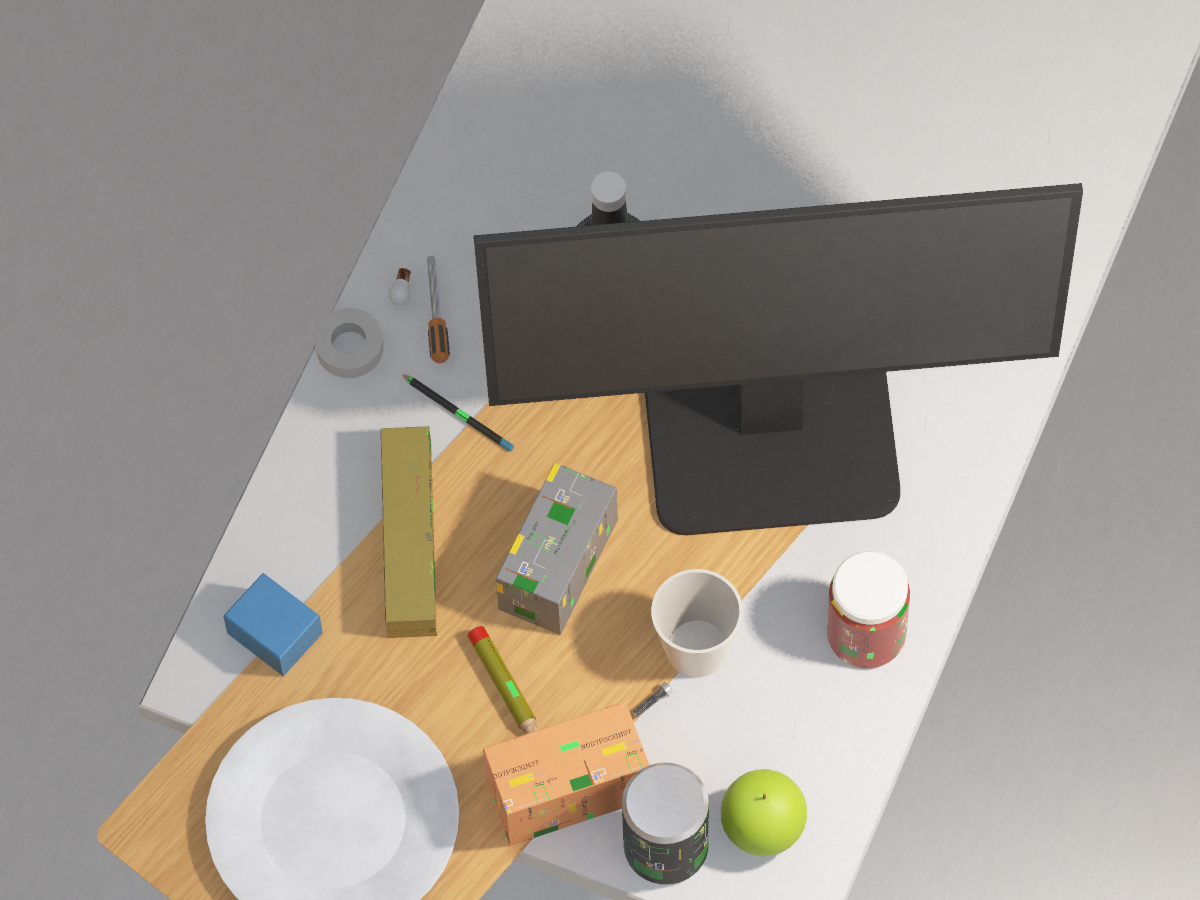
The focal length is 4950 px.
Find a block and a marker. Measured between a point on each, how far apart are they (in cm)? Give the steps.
Block: at (273, 624), depth: about 435.7 cm
Marker: at (502, 679), depth: about 435.9 cm
Offset in the image plane: about 20.7 cm
Depth offset = 435.9 - 435.7 = 0.2 cm
Total distance = sqrt(offset in the image plane^2 + depth offset^2) = sqrt(20.7^2 + 0.2^2) = 20.7 cm
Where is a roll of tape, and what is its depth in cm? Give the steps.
Location: (344, 325)
Edge pixels: (349, 308), (349, 377)
Apparent span = 377 - 308 = 69 px
True span: about 6.6 cm
Distance from the camera = focal length * true span / apparent span = 4950 * 6.6 / 69 = 473.5 cm
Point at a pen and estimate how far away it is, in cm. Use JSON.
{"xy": [458, 412], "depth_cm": 448.1}
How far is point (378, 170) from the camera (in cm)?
535.8
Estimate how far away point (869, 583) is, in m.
4.29
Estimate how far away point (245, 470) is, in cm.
520.9
